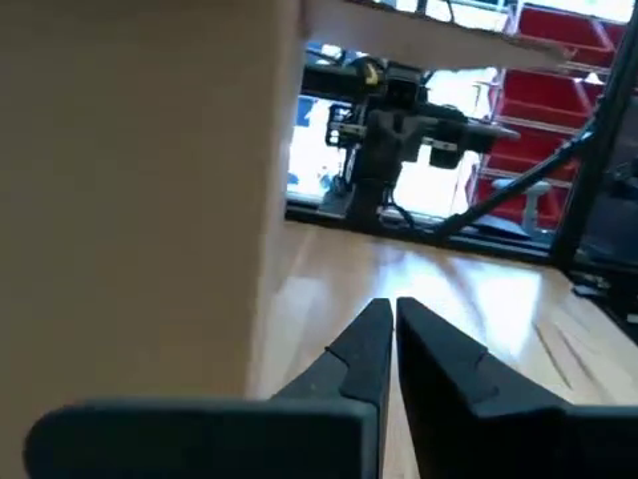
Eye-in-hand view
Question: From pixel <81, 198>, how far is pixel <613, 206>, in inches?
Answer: Just about 31.5 inches.

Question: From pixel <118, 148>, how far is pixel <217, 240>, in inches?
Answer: Just about 1.9 inches.

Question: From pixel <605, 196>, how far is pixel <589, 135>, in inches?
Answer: Just about 6.1 inches.

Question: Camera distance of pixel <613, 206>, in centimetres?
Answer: 69.9 centimetres.

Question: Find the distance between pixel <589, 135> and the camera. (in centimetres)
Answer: Roughly 60.4 centimetres.

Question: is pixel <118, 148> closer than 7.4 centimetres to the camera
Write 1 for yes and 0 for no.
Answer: 0

